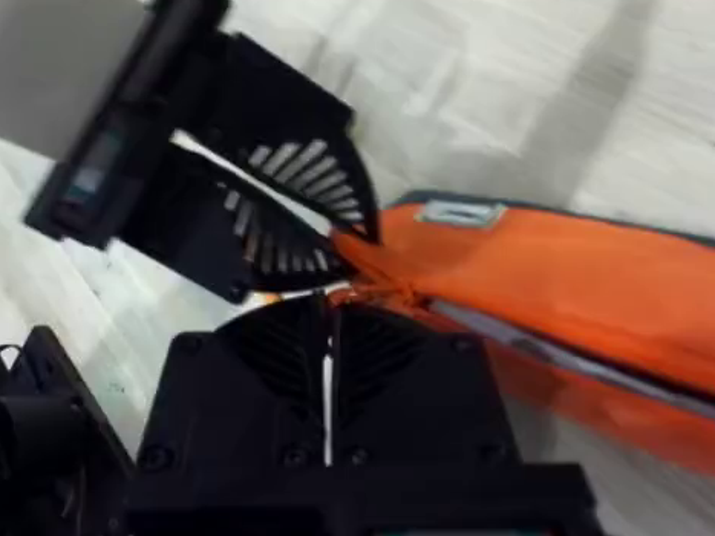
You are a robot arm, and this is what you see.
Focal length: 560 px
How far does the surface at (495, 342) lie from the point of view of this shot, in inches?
about 8.3 in
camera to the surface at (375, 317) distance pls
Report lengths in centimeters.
about 16.6 cm
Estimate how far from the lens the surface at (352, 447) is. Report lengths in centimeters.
about 11.9 cm
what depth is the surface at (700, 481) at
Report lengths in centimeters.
about 24.8 cm
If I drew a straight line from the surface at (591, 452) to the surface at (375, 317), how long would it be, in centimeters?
about 16.2 cm
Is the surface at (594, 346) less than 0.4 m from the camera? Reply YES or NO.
YES
